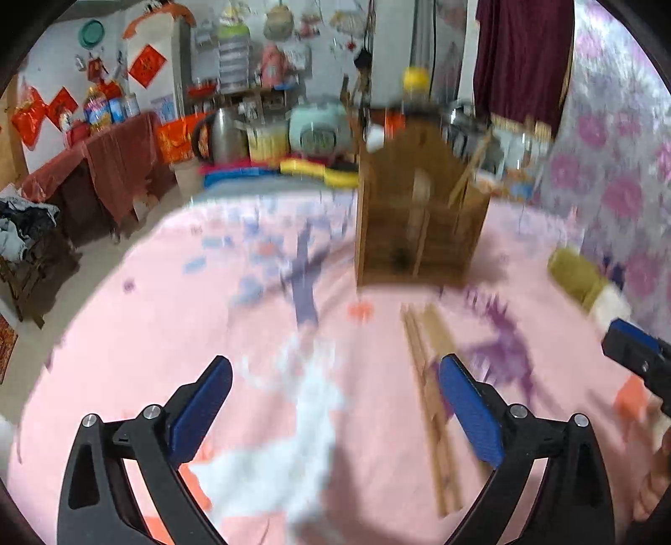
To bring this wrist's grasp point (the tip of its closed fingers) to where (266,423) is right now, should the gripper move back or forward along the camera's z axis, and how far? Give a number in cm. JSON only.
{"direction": "forward", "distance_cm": 4.5}

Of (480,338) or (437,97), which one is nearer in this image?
(480,338)

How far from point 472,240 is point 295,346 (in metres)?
0.230

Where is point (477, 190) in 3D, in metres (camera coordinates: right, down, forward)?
(0.165, -0.111, 0.255)

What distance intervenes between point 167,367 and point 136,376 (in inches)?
1.55

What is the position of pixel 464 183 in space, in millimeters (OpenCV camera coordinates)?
(160, -128, 276)

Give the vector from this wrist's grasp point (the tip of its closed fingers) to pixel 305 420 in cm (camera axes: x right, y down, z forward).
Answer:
(-2.4, 7.0, 5.0)

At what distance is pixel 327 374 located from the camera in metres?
0.215

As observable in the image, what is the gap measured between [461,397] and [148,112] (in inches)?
86.35

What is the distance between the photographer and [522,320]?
26.4 cm

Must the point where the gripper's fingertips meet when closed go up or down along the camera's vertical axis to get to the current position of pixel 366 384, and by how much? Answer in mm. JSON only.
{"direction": "down", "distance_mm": 50}

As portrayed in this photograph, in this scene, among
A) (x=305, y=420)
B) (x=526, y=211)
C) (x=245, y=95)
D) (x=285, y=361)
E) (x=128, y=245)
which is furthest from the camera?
(x=245, y=95)

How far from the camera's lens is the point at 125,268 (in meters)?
0.326

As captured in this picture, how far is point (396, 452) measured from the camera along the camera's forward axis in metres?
0.161

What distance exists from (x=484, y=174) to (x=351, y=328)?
66.0 cm

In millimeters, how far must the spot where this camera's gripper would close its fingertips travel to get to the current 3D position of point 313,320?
135

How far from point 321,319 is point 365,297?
0.061m

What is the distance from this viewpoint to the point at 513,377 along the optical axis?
8.12 inches

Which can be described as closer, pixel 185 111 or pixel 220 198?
pixel 220 198

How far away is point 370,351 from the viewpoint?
0.236m

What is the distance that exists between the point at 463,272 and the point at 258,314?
25.0 centimetres

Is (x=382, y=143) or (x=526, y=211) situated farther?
(x=526, y=211)

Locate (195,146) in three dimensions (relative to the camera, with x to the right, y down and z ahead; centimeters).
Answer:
(-51.1, -50.1, 73.0)

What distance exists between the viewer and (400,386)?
0.679 ft

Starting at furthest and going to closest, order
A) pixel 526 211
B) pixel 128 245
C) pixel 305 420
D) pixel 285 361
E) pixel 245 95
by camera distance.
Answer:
1. pixel 245 95
2. pixel 128 245
3. pixel 526 211
4. pixel 285 361
5. pixel 305 420

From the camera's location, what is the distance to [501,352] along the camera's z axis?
23.1cm

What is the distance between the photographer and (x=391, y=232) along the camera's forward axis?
0.876ft
